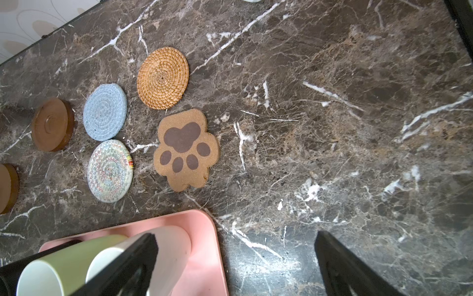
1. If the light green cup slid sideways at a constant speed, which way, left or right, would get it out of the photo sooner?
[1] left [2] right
[1]
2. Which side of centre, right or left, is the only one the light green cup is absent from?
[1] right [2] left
[1]
